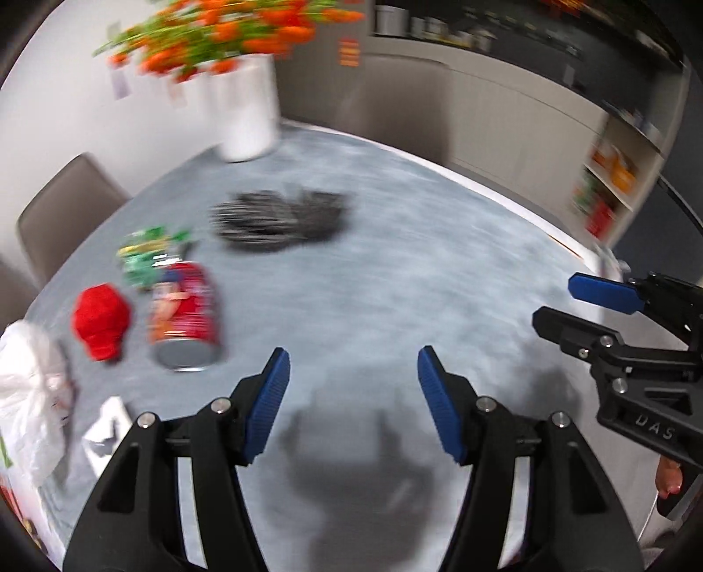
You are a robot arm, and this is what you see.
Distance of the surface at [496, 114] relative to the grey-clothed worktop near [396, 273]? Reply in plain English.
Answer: Roughly 71.2 inches in a straight line.
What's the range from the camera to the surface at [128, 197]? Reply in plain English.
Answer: Approximately 27.0 inches.
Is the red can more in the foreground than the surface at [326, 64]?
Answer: yep
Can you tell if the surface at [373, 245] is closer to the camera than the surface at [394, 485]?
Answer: nope
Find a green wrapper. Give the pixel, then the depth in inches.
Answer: [152, 255], 9.9 inches
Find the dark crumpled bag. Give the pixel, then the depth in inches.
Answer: [281, 218], 11.3 inches
